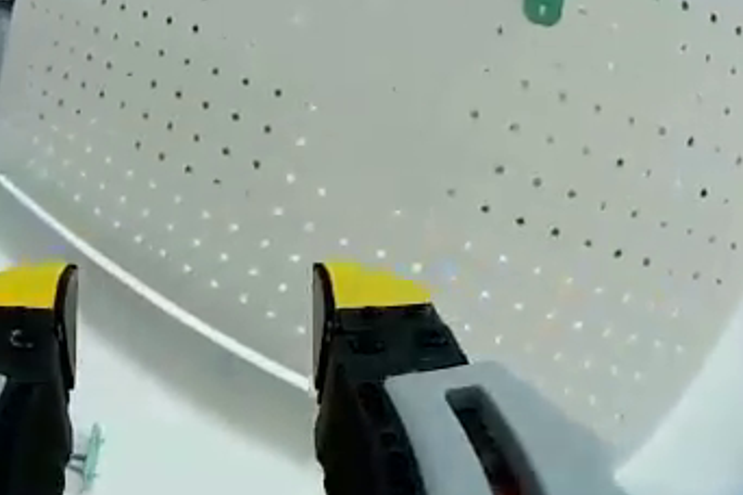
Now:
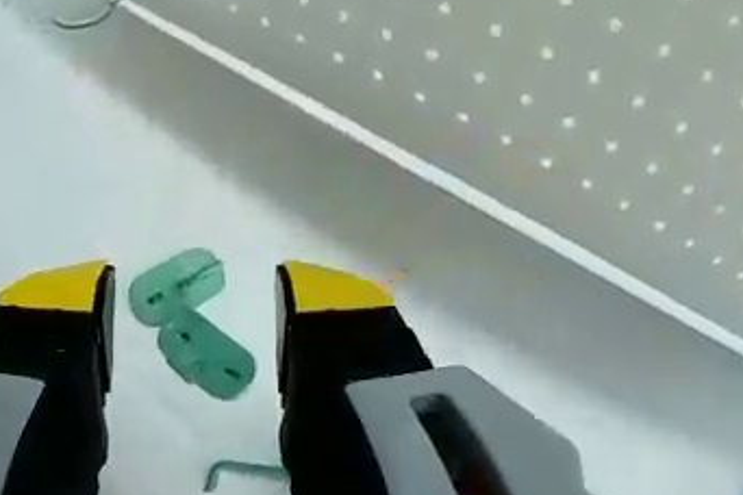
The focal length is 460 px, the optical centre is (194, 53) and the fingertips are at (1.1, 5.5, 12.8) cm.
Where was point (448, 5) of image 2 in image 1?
[268, 241]
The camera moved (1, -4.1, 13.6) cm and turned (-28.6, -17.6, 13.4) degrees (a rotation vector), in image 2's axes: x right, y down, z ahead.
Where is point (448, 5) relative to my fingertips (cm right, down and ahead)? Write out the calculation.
In image 1: (268, 241)
Lens distortion: too large to triangulate
Depth: about 18.1 cm
Right of the camera: about 11.3 cm
Down from the camera: about -2.1 cm
From the fingertips = (right, down, depth) - fingertips = (11.3, -2.1, 18.1) - (1.1, 5.5, 12.8) = (10.2, -7.6, 5.3) cm
Would closing now pinch that exact spot? no
